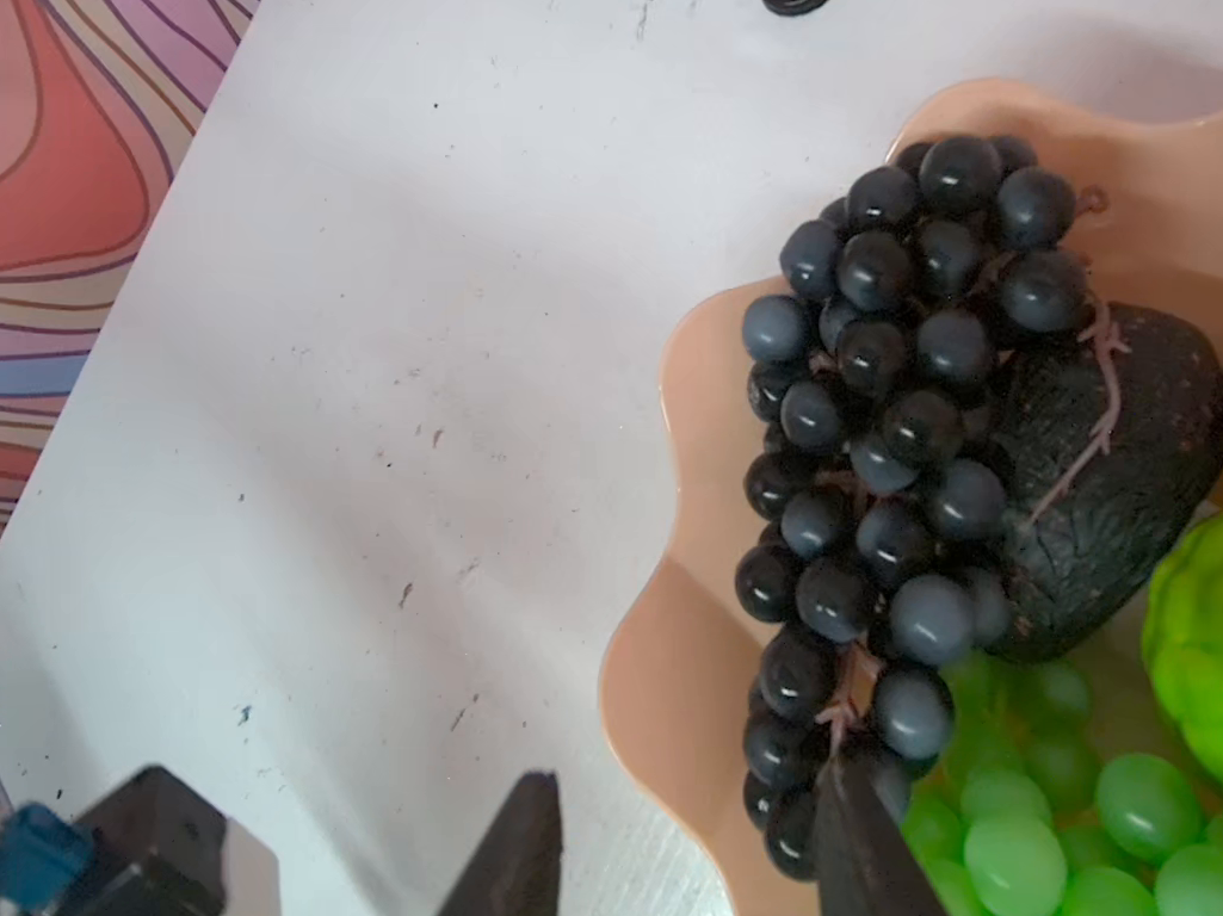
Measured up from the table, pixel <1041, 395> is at 6.3 cm.
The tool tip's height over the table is 17.2 cm.
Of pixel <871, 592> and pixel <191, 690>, pixel <191, 690> is lower.
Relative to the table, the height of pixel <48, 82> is 5.6 cm.
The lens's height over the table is 26.4 cm.
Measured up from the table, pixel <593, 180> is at 0.0 cm.
